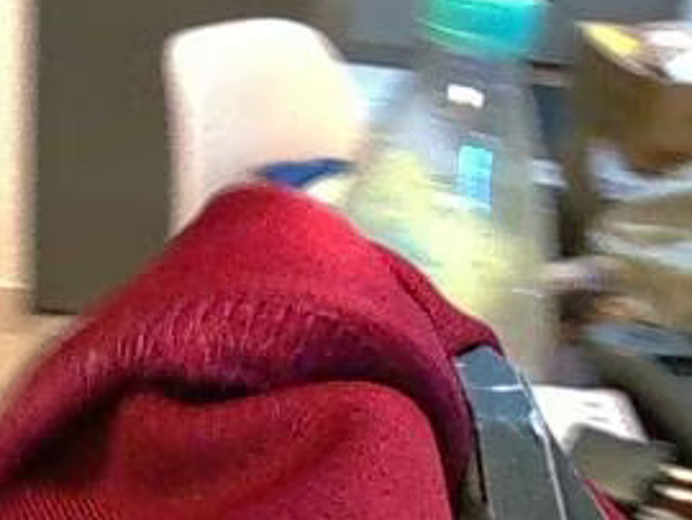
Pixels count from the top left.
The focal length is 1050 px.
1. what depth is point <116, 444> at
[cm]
7.4
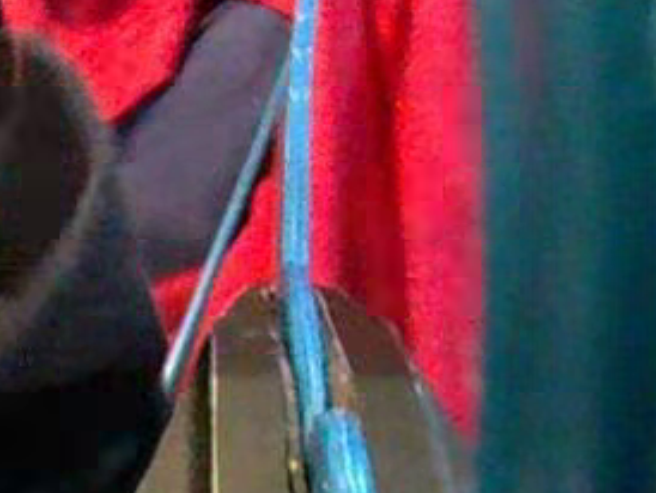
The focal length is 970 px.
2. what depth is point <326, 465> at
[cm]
6.6
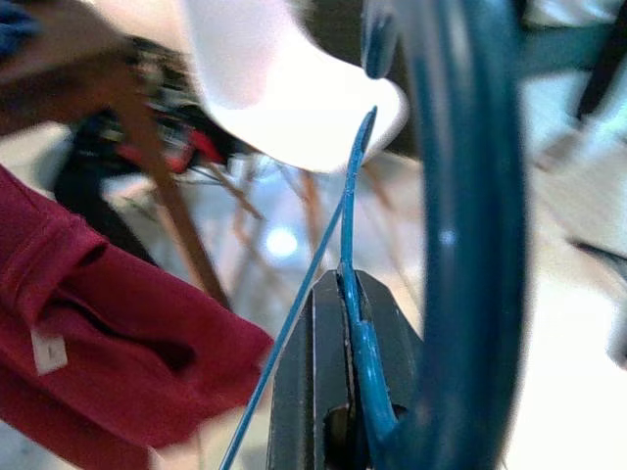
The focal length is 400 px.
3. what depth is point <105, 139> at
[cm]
86.4
